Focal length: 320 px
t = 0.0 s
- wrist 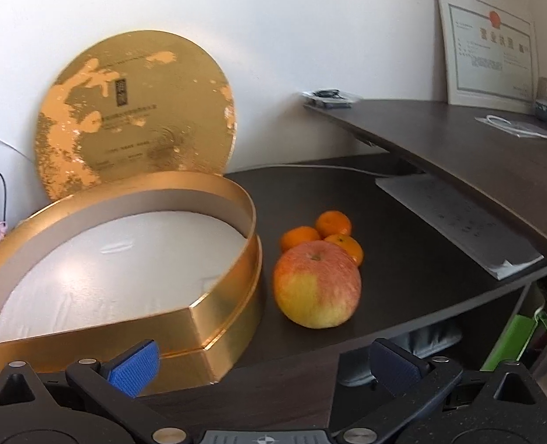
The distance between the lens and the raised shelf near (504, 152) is 323 millimeters.
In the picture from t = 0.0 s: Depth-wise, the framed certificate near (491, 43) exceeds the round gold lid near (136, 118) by 139 millimeters.
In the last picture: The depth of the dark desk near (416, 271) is 343 millimeters.
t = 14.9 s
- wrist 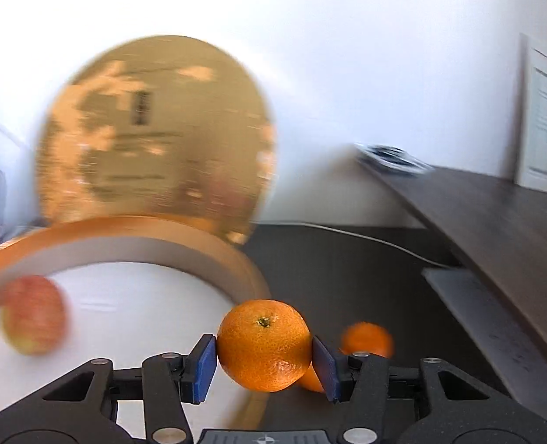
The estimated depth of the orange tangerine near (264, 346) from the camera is 119 millimeters.
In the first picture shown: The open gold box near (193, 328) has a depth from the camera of 209 millimeters.
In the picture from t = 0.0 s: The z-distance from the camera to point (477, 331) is 477 millimeters.
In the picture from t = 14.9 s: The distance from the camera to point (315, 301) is 369 millimeters.
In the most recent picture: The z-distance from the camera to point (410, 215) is 578 millimeters.
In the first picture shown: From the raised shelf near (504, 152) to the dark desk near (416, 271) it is 191 millimeters.
